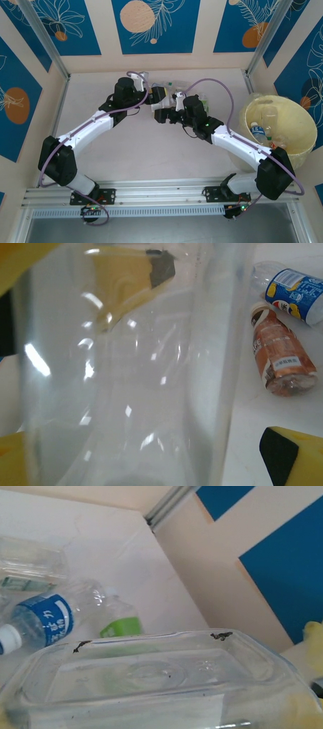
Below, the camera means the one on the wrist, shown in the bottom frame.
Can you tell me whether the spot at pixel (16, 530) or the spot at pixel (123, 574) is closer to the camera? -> In this photo, of the spot at pixel (16, 530) and the spot at pixel (123, 574), the one closer to the camera is the spot at pixel (16, 530).
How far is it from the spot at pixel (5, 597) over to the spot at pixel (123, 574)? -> The 3D distance between the spot at pixel (5, 597) and the spot at pixel (123, 574) comes to 27 cm.
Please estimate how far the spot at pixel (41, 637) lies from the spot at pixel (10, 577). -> The straight-line distance between the spot at pixel (41, 637) and the spot at pixel (10, 577) is 9 cm.
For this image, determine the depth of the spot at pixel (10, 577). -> The camera's distance to the spot at pixel (10, 577) comes out to 34 cm.
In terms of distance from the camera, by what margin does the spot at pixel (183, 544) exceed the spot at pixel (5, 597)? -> The difference in camera distance, the spot at pixel (183, 544) minus the spot at pixel (5, 597), is 45 cm.
